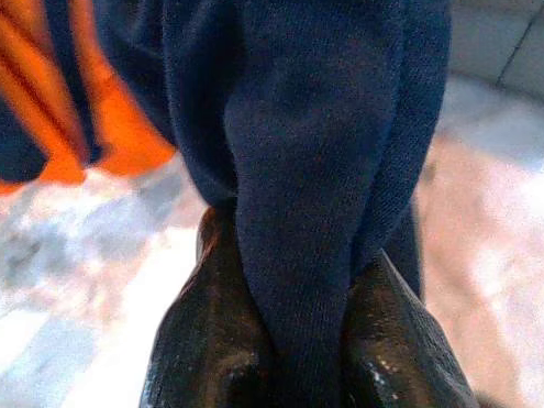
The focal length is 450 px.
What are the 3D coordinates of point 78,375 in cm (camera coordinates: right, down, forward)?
(-32.4, 28.7, 72.9)

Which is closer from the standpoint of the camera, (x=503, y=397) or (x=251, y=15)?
(x=251, y=15)

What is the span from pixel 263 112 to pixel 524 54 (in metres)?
0.97

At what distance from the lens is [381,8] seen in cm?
6.2

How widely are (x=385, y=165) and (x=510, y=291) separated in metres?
0.81

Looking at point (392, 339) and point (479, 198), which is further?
point (479, 198)

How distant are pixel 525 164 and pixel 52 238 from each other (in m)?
0.95

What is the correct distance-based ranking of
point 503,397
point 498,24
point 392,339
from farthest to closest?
point 498,24 > point 503,397 > point 392,339

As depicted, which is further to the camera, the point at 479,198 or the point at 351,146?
the point at 479,198

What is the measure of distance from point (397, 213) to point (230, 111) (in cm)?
3.1

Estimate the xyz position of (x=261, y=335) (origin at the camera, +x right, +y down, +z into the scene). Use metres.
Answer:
(-0.002, 0.018, 0.059)

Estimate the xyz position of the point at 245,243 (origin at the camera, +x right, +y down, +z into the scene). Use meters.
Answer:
(-0.004, 0.006, 0.065)

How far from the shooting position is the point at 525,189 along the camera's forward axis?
86.5 cm

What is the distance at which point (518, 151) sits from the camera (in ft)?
2.97

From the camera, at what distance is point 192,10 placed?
0.233ft

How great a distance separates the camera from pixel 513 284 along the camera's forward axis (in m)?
0.77

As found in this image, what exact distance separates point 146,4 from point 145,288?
765 millimetres

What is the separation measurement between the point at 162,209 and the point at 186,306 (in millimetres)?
834

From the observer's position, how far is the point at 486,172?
88.7 centimetres

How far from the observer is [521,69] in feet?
2.94

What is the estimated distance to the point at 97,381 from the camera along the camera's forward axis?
724 mm

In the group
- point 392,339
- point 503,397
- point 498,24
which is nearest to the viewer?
point 392,339

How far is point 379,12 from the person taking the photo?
0.06 metres
